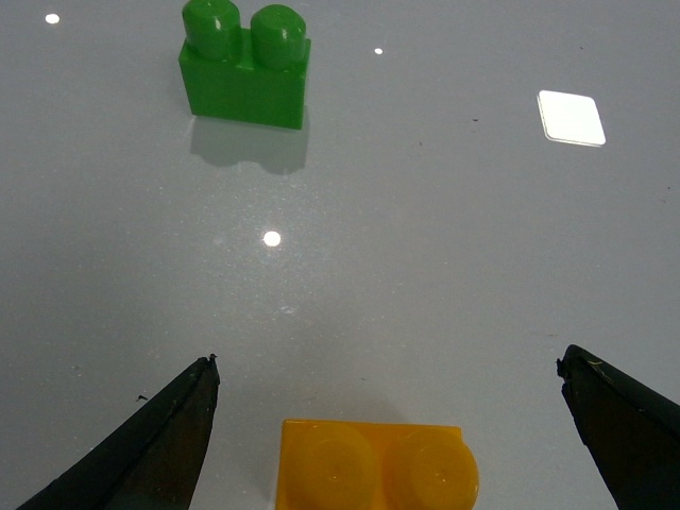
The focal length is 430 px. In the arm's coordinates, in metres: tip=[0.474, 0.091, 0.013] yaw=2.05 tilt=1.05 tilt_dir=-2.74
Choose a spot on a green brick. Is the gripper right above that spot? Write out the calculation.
Green brick: pixel (247, 66)
Where the gripper would land: (325, 414)
Error right in the picture ≈ -0.050 m
Error up in the picture ≈ 0.152 m
Picture right, in the arm's axes = (cos(yaw), sin(yaw)) = (cos(2.05), sin(2.05)) = (-0.461, 0.887)
Picture up, in the arm's axes = (-sin(yaw), cos(yaw)) = (-0.887, -0.461)
Move = error right · picture right + error up · picture up = -0.050 · (-0.461, 0.887) + 0.152 · (-0.887, -0.461) = (-0.112, -0.114) m
New position = tip + move = (0.474, 0.091) + (-0.112, -0.114) = (0.362, -0.023) m
Length of the move = √((-0.112)² + (-0.114)²) = 0.160 m
Lined up (within 0.02 m)? 0.160 ≥ 0.02, so no
